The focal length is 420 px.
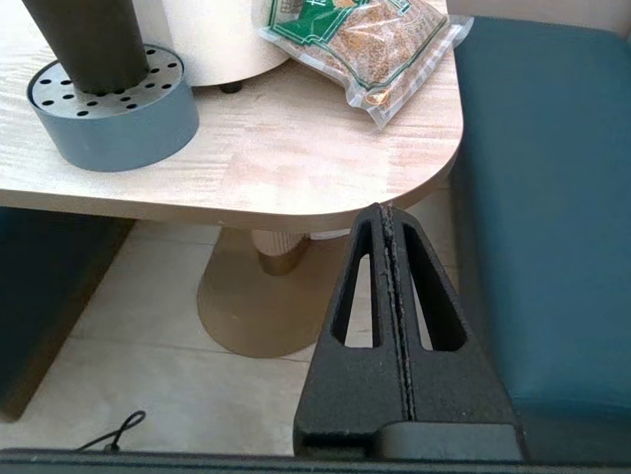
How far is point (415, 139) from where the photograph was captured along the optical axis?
357 millimetres

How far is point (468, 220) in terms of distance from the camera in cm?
77.4

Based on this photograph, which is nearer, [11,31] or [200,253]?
[11,31]

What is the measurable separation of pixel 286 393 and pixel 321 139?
0.70 m

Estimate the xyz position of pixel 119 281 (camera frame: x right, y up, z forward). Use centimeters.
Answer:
(-50.7, -11.5, 113.2)

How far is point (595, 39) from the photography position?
1062 mm

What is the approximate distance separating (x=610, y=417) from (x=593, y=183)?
1.341 ft

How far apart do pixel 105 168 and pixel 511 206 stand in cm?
61.0

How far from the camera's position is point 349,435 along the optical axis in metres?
0.06

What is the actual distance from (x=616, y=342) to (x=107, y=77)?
0.64m

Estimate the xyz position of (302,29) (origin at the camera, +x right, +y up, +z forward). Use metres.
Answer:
(-0.011, 0.183, 0.377)

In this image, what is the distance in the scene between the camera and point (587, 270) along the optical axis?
60.2 centimetres

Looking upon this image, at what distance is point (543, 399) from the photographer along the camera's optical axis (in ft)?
1.67

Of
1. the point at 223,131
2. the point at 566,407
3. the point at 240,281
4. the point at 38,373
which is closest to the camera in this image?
the point at 223,131

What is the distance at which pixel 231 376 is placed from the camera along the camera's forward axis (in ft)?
3.13

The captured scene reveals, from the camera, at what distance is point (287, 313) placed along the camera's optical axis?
1.11 metres

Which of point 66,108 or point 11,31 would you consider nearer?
point 66,108
